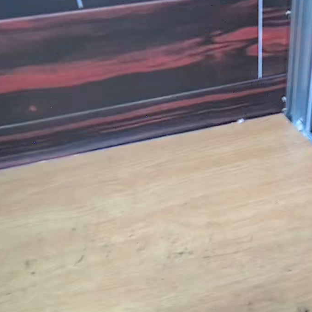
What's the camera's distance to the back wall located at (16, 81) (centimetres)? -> 45.1 cm
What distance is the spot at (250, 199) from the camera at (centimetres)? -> 31.0 cm
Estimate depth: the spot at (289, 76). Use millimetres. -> 458 mm
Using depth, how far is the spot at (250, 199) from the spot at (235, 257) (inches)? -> 3.1 in
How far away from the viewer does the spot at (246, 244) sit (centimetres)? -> 26.1 cm
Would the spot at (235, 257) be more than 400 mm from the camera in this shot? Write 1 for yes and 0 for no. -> 0
